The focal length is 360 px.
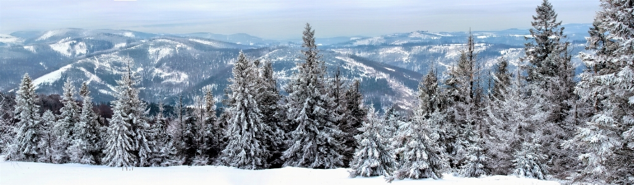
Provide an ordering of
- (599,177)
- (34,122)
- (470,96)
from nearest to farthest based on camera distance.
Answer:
(599,177) → (470,96) → (34,122)

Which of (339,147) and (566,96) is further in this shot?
(339,147)

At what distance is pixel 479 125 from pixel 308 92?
12.7 meters

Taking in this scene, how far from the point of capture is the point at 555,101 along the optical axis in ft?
76.2

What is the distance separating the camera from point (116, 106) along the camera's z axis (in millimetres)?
30969

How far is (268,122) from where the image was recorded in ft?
107

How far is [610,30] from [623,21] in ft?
1.44

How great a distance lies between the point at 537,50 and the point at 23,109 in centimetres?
4638

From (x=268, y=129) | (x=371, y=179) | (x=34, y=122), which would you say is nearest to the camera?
(x=371, y=179)

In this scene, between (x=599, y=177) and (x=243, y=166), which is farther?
(x=243, y=166)

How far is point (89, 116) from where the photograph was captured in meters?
35.5

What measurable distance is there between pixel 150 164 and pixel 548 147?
106 feet

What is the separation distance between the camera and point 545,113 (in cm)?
2053

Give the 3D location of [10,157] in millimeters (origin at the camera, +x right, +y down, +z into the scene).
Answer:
(-29242, 6178, 34344)

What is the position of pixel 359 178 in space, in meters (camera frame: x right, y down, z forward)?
(2.41, 4.85, 20.38)

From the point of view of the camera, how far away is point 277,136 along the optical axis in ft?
105

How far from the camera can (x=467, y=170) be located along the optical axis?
72.4ft

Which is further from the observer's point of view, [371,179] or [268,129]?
[268,129]

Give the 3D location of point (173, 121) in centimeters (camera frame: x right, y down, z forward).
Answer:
(-2116, 427, 5300)

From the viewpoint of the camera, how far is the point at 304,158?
2884 centimetres

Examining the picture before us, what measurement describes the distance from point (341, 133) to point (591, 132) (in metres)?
19.0

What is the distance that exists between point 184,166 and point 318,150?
1165cm

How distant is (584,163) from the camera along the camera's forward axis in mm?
13508
